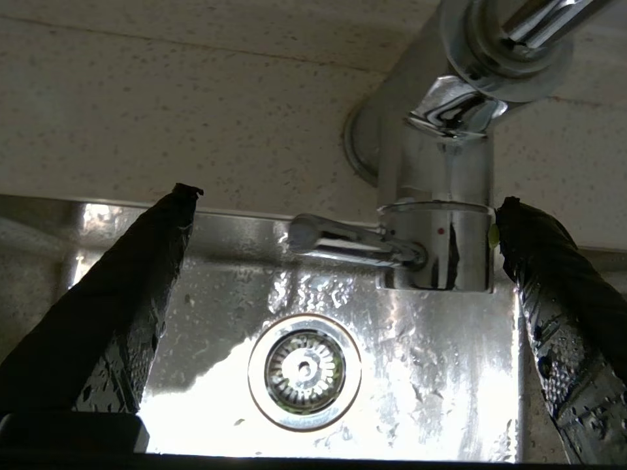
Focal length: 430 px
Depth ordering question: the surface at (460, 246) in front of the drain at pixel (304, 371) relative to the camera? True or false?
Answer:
true
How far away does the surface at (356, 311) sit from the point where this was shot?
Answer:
0.443 metres
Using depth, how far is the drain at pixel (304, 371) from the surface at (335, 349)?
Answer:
0.039 metres
